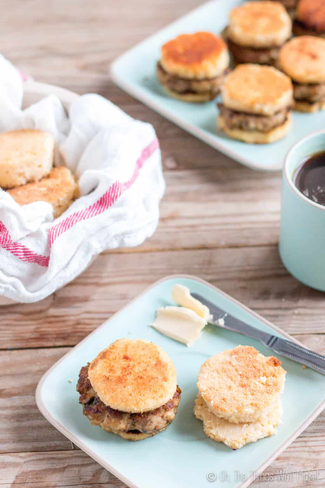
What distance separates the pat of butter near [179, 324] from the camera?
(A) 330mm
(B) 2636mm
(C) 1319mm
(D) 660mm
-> D
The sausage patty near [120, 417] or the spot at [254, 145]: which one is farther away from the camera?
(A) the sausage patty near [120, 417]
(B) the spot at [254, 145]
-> B
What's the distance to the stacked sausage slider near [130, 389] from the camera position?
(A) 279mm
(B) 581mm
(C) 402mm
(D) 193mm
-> B
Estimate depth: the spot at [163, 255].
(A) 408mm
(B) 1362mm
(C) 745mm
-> C
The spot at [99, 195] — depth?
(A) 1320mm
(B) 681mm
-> B
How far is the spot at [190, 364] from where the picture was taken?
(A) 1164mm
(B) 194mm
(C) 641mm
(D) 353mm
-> C
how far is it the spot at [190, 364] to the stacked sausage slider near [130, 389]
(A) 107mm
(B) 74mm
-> B
